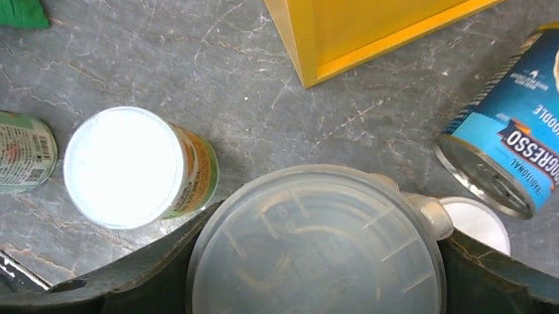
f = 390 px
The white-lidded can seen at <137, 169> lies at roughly 23.6 centimeters from the camera.
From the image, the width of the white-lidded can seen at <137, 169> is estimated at 9.9 centimeters.
